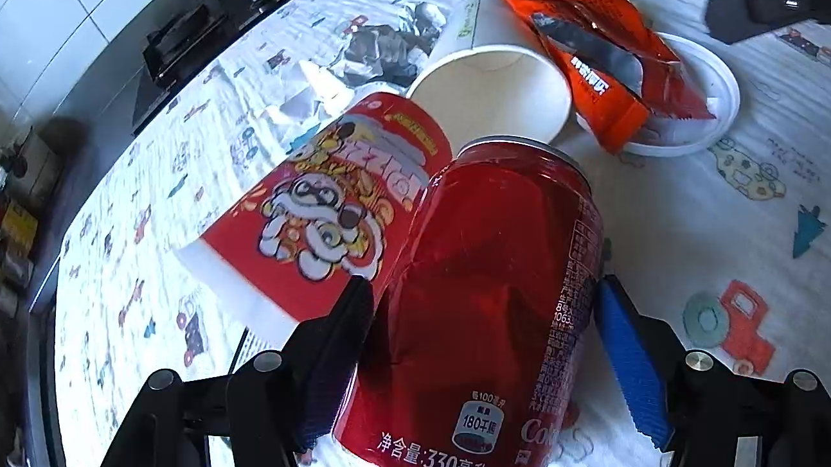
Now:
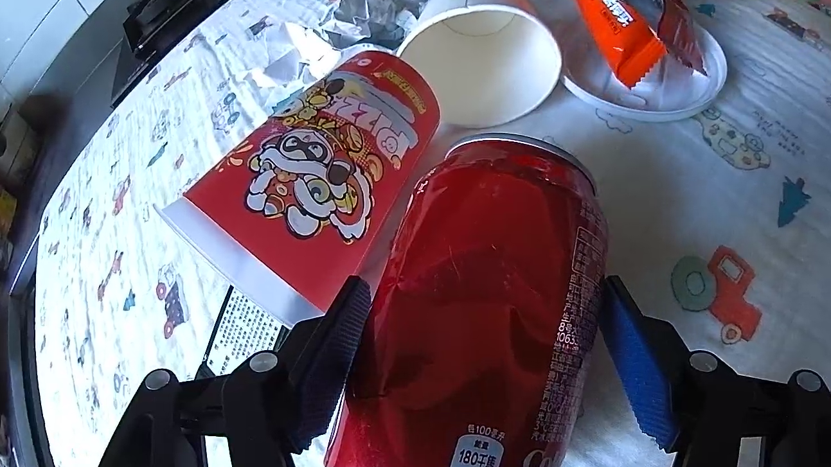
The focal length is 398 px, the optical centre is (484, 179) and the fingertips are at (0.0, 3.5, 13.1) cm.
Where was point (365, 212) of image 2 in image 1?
[377, 255]
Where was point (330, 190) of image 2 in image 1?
[341, 234]
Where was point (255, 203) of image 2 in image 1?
[268, 248]
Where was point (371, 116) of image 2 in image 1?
[382, 160]
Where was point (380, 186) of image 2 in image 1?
[392, 229]
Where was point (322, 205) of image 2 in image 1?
[333, 250]
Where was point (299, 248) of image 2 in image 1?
[312, 292]
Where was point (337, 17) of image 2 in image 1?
[348, 57]
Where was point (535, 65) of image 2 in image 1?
[545, 102]
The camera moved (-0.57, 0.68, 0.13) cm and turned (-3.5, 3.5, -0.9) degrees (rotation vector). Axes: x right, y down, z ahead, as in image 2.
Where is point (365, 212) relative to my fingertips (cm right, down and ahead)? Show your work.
Match in image 1: (377, 255)
Lens distortion: too large to triangulate
Depth by eye: about 13.8 cm
Right of the camera: about -4.3 cm
Down from the camera: about 1.2 cm
From the fingertips = (right, down, depth) - fingertips = (-4.3, 1.2, 13.8) - (0.0, 3.5, 13.1) = (-4.3, -2.3, 0.7) cm
Between the fingers? no
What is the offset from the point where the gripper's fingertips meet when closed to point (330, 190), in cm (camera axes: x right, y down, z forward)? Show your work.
Match in image 1: (341, 234)
Lens distortion: too large to triangulate
Depth by eye: about 12.7 cm
Right of the camera: about -5.2 cm
Down from the camera: about 0.4 cm
From the fingertips = (right, down, depth) - fingertips = (-5.2, 0.4, 12.7) - (0.0, 3.5, 13.1) = (-5.2, -3.1, -0.4) cm
Between the fingers? no
